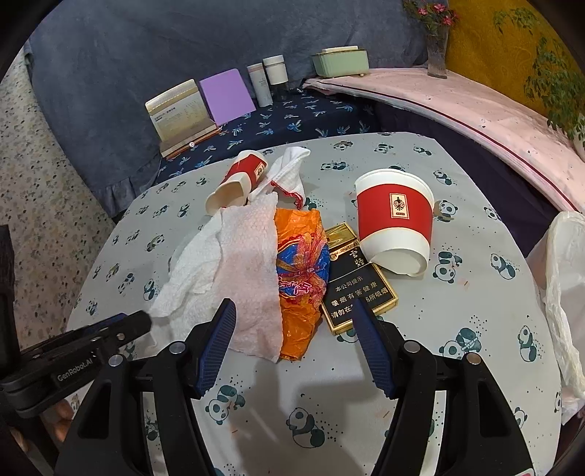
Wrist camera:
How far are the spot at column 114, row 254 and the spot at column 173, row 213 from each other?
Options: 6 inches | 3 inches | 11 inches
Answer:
6 inches
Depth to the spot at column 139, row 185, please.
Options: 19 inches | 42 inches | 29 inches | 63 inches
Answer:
29 inches
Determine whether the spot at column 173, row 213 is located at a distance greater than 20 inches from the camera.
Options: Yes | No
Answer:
No
